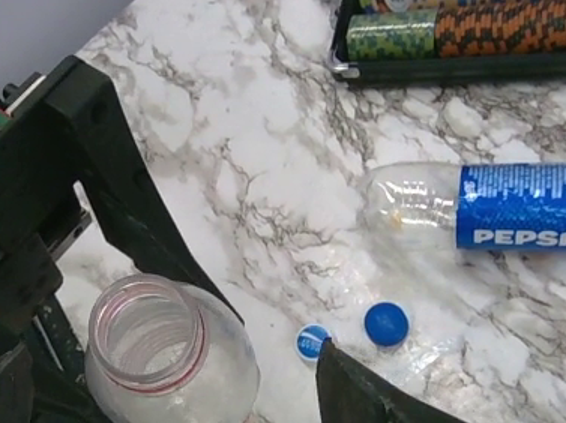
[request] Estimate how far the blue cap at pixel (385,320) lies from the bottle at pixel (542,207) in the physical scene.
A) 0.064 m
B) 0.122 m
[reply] B
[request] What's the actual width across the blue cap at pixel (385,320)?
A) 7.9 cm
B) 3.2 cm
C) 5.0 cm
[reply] B
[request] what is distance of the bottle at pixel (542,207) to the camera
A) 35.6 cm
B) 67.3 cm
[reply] A
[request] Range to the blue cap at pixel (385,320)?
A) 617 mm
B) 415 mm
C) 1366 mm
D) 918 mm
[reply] B
